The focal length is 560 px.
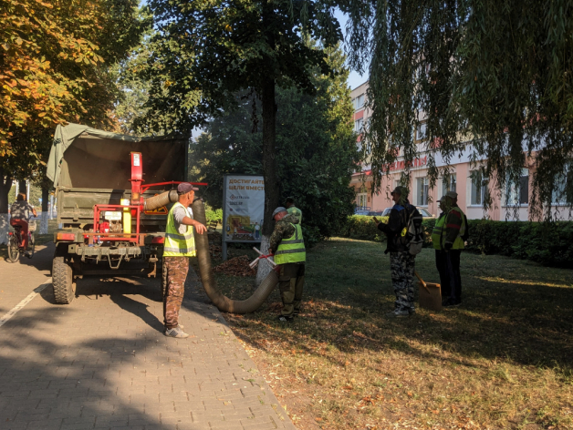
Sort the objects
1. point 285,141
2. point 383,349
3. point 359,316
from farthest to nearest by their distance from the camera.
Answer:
point 285,141 > point 359,316 > point 383,349

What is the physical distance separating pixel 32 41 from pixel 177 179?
13.0ft

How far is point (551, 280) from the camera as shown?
43.9 ft

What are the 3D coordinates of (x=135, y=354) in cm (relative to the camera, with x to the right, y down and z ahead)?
(-171, 159, 633)

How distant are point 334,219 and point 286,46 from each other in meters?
11.4

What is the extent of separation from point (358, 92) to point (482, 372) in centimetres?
4762

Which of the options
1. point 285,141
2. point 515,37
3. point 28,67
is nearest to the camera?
point 515,37

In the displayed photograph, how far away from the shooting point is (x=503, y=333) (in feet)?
25.5

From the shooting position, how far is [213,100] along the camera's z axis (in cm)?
1230

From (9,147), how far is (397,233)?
28.5 ft

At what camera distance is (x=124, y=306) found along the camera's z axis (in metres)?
9.38

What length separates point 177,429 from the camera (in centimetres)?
426

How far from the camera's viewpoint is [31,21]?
1123cm

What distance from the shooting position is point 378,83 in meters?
6.24

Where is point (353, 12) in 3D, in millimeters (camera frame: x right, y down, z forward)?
(794, -2411, 6607)

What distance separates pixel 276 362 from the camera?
6.31 meters

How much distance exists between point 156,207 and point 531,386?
569 cm

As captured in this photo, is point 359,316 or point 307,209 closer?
point 359,316

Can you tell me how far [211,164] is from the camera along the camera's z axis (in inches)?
1403

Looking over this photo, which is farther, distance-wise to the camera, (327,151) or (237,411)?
(327,151)

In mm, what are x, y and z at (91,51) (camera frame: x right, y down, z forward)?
(-4620, -3884, 12970)

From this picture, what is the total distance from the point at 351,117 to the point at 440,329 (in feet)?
90.8

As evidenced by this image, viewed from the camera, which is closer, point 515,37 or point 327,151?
point 515,37
